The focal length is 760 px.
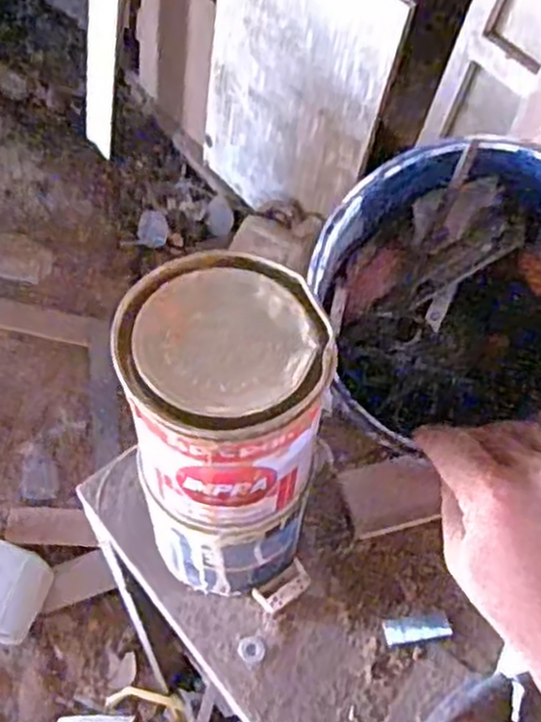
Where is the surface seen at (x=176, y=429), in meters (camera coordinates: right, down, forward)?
(-0.045, 0.032, 0.356)

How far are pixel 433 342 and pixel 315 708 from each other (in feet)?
0.880

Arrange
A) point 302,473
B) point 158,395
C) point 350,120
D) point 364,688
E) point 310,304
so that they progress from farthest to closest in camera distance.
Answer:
1. point 350,120
2. point 364,688
3. point 302,473
4. point 310,304
5. point 158,395

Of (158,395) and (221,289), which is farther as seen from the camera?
(221,289)

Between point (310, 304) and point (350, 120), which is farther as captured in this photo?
point (350, 120)

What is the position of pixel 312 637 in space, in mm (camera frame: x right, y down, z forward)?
(30, 199, 539)

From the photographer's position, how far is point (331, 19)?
1506 millimetres

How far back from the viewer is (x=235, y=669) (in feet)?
1.713

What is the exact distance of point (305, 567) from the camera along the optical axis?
564mm

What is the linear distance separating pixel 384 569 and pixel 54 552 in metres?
1.311

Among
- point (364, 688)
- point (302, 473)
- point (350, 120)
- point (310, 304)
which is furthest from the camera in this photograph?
point (350, 120)

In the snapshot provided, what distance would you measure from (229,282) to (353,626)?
28.4 cm

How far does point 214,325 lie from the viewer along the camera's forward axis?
38.6 cm

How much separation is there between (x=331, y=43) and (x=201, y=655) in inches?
51.03

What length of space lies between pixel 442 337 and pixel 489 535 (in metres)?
0.216

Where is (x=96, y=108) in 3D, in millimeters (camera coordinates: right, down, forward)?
(-472, -674, 2085)

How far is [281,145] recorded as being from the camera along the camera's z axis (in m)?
1.801

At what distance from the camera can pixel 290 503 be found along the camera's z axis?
452 millimetres

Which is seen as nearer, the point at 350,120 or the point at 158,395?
the point at 158,395

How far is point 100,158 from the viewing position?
218.1 centimetres

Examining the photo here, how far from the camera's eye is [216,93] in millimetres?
1881

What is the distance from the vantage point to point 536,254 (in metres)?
0.525

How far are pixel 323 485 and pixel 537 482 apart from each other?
242mm
